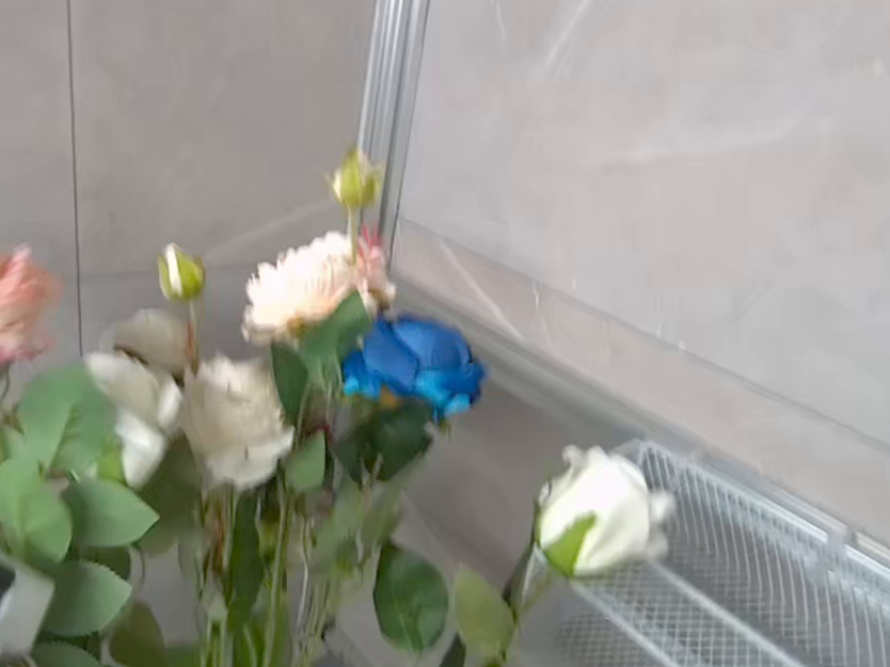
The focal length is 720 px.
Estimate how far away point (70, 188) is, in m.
0.553
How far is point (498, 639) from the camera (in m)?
0.347
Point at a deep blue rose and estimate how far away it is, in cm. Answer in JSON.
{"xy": [414, 363], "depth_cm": 36.0}
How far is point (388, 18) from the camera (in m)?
0.633
